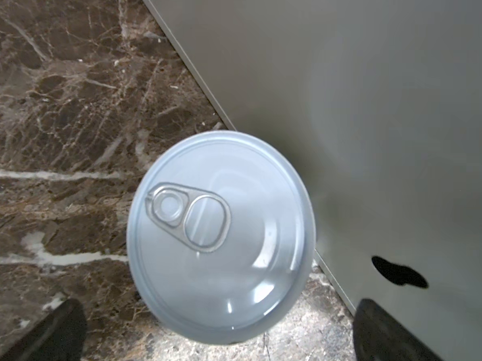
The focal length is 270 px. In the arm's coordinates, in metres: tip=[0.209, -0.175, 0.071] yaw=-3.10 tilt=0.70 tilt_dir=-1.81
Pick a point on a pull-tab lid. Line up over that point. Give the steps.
Pull-tab lid: at (221, 231)
Going straight down, the gripper lands at: (211, 314)
Gap right in the image ≈ 0.003 m
Gap up in the image ≈ 0.028 m
Image right, in the arm's axes = (cos(yaw), sin(yaw)) = (cos(-3.10), sin(-3.10)) = (-0.999, -0.042)
Image up, in the arm's axes = (-sin(yaw), cos(yaw)) = (0.042, -0.999)
Move = gap right * image right + gap up * image up = 0.003 * (-0.999, -0.042) + 0.028 * (0.042, -0.999) = (-0.002, -0.028) m
Target = tip + move = (0.209, -0.175) + (-0.002, -0.028) = (0.207, -0.203) m
Length of the move = sqrt((-0.002)^2 + (-0.028)^2) = 0.028 m
Lined up before moving (within 0.02 m)? 0.028 >= 0.02, so no
